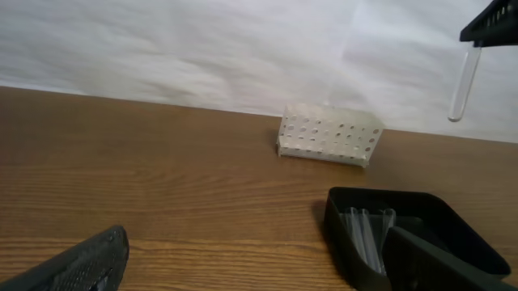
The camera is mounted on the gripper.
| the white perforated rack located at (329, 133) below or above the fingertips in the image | Above. |
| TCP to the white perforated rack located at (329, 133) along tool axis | 0.386m. |
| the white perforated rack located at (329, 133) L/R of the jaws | Right. |
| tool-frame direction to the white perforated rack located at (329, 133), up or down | Down. |
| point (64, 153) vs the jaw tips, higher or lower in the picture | Higher. |
